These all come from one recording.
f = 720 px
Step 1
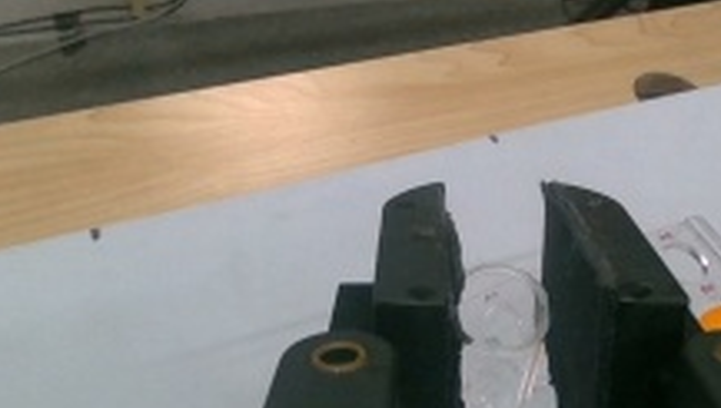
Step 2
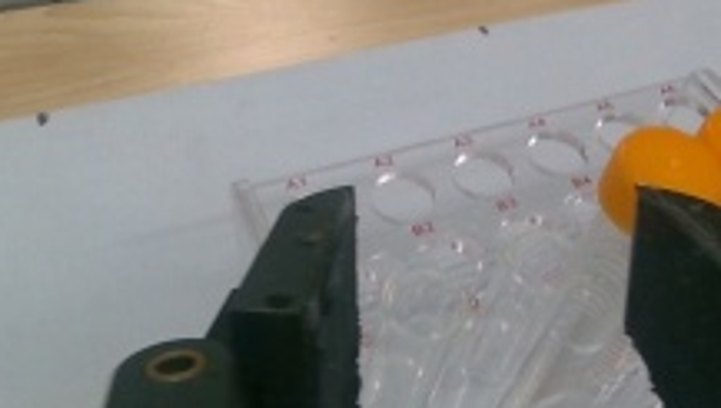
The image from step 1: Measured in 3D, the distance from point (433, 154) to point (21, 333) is 201 millimetres.
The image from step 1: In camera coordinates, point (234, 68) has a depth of 1499 millimetres.
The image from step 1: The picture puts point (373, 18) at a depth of 1664 millimetres.
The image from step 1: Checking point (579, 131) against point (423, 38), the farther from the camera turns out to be point (423, 38).
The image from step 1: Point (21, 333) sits 285 millimetres from the camera.
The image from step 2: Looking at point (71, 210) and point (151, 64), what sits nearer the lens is point (71, 210).
